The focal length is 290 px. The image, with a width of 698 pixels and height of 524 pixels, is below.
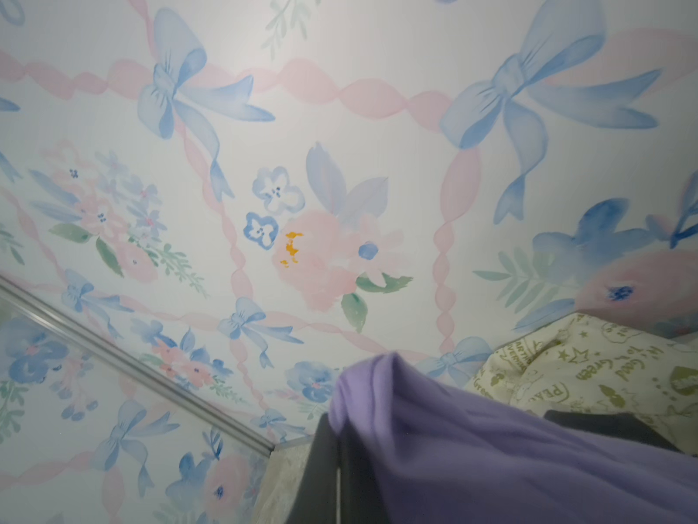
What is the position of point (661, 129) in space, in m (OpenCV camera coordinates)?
(0.294, -0.117, 0.289)

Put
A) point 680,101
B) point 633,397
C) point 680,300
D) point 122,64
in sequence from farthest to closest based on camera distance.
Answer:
point 680,300 > point 122,64 > point 633,397 > point 680,101

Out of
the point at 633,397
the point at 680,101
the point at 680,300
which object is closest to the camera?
the point at 680,101

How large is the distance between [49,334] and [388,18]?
0.93m

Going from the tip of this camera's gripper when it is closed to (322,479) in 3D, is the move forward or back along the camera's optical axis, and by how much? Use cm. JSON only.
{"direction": "back", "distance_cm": 2.8}

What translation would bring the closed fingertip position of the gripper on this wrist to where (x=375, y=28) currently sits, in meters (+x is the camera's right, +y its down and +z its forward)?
(0.030, -0.260, 0.187)

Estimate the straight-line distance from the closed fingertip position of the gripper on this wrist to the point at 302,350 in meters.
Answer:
0.54

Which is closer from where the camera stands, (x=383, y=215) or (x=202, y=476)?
(x=383, y=215)

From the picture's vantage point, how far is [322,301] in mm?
512

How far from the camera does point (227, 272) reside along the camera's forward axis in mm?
515

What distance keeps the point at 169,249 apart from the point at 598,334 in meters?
0.65

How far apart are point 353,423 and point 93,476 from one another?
0.88m

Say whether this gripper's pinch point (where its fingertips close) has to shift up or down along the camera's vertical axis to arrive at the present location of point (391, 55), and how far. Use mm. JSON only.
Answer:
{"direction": "up", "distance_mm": 242}

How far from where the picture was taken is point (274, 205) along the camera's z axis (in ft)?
1.37

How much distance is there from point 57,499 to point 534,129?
3.320 feet

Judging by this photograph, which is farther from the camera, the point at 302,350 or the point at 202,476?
the point at 202,476

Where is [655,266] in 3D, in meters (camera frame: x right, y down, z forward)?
(0.367, 0.005, 0.367)

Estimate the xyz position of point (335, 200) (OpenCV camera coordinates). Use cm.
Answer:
(-2.0, -7.7, 39.6)

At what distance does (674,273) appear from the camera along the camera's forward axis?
0.37 m

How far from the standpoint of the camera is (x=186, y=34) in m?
0.31

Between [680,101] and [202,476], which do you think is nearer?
[680,101]

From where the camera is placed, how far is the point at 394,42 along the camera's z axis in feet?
0.93

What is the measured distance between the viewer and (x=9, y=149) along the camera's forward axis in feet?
1.45

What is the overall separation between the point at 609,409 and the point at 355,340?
0.35 metres

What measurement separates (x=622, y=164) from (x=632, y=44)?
0.338ft

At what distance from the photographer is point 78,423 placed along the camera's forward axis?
2.114 feet

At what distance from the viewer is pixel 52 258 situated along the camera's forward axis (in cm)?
58.5
